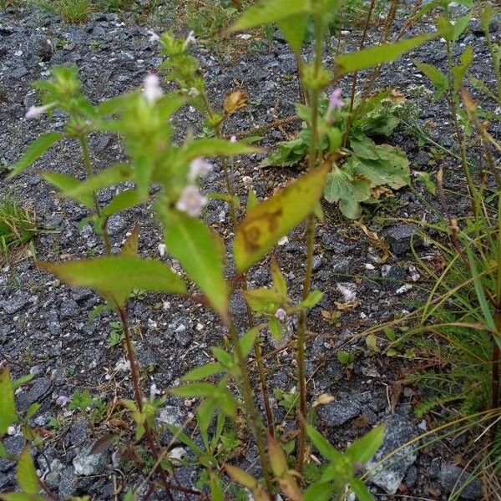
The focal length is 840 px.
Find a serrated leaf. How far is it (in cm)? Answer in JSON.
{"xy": [117, 275], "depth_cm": 42.1}
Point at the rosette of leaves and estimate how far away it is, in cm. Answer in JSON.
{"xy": [358, 154], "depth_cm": 98.8}
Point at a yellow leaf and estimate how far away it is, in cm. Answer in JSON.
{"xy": [277, 217], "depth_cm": 42.5}
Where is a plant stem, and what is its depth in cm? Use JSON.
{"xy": [309, 264], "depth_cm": 53.3}
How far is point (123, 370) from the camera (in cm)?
80.1
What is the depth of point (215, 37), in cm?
136.0
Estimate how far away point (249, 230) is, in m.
0.429
